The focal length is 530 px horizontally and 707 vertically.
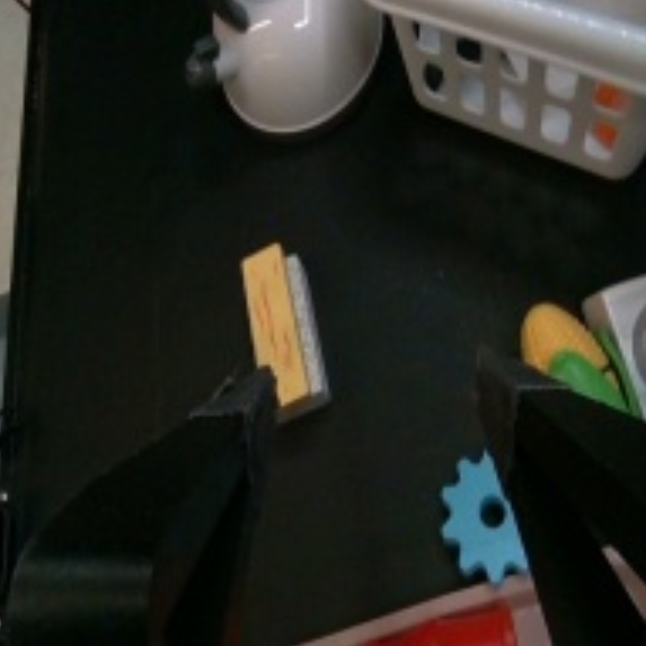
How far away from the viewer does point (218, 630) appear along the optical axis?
10.5 cm

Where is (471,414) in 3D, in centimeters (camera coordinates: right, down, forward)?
(9.6, 4.4, 33.6)

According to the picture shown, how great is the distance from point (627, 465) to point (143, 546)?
7.4 centimetres

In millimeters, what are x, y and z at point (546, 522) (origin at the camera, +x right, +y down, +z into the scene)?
(48, 32, 112)

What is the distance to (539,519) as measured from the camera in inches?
4.46

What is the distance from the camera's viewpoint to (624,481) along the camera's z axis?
7.8 centimetres

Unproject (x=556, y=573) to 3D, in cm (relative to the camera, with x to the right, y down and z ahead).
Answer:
(4.8, 3.9, 10.6)

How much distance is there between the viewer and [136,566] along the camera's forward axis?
0.072 meters

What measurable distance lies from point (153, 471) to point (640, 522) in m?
0.077

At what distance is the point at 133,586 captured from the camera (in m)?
0.071

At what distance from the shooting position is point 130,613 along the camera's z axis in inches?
2.79

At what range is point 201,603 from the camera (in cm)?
10.9

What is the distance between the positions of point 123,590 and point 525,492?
0.282 feet

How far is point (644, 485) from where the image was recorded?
0.252 feet

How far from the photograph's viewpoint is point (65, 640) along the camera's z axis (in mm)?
72
